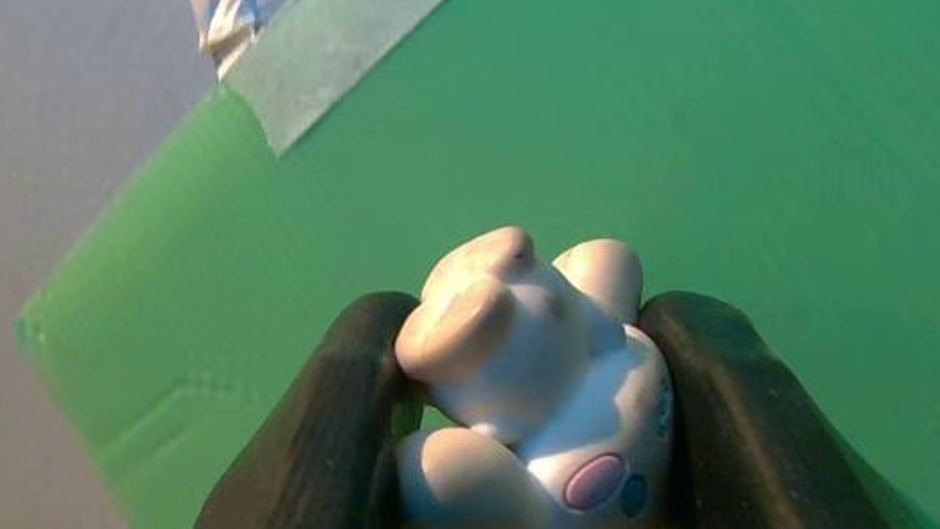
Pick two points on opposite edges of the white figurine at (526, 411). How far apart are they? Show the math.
Physical span ≈ 2.5 cm
Opposite edges: (442, 411), (673, 411)
Span in the image = 673 - 442 = 231 px
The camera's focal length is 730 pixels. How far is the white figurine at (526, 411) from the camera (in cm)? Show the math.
Distance = focal length · physical span / span in the image = 730 · 2.5 / 231 = 7.9 cm
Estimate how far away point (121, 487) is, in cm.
16.0
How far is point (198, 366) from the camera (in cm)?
14.6
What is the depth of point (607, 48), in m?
0.11
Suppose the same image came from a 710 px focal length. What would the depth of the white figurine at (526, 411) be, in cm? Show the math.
Distance = focal length · physical span / span in the image = 710 · 2.5 / 231 = 7.7 cm
